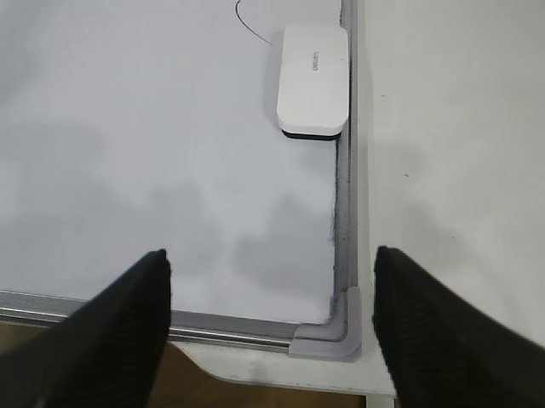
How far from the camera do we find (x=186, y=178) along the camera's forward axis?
13.52 inches

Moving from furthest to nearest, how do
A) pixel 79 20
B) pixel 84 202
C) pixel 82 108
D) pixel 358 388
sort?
pixel 79 20
pixel 82 108
pixel 84 202
pixel 358 388

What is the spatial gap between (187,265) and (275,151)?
12.2 cm

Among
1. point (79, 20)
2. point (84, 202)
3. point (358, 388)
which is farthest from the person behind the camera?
point (79, 20)

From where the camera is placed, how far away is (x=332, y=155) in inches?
14.13

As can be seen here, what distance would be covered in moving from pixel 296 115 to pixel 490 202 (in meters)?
0.178

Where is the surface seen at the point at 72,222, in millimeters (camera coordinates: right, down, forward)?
(-153, 26, 319)

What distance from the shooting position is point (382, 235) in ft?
1.095

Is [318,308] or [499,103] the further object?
[499,103]

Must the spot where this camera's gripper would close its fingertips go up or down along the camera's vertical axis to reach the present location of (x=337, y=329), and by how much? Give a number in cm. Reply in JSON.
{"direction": "down", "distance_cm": 6.9}

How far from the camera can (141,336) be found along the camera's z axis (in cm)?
9.7

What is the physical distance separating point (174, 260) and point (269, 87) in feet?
0.613

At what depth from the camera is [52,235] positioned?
0.312 m

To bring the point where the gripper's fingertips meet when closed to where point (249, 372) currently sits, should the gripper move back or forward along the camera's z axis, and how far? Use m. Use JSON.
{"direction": "forward", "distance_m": 0.157}

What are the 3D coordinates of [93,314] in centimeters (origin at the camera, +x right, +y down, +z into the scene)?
(-3.6, 2.5, 8.4)

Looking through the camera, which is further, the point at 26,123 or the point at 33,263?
the point at 26,123

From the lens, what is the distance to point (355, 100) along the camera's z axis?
1.307 ft

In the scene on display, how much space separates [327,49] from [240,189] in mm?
156

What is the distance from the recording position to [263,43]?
1.392 feet

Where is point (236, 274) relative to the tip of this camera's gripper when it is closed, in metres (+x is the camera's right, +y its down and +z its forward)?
(-0.027, 0.038, 0.183)

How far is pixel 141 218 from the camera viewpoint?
12.73 inches

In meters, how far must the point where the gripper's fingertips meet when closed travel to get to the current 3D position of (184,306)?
0.189

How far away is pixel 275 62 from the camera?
0.412 metres

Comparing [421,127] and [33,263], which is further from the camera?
[421,127]

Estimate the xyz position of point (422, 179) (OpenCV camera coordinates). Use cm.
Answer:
(12.7, -0.7, 36.0)

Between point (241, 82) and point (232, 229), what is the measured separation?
5.98 inches

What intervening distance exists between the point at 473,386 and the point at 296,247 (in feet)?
0.818
